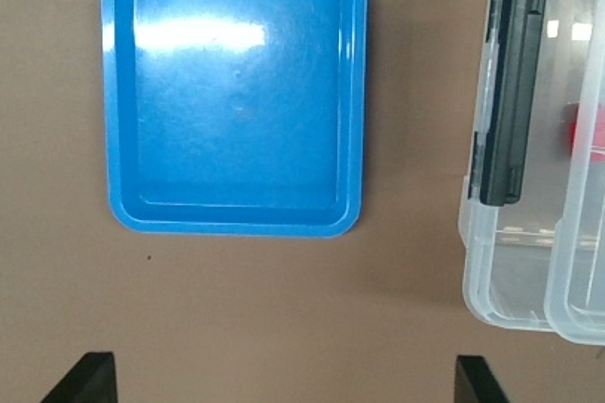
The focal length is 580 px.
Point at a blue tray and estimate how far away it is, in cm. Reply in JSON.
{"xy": [235, 0], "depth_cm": 59.0}
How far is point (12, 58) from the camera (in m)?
0.606
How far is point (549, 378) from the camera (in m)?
0.651
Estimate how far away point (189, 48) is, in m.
0.599
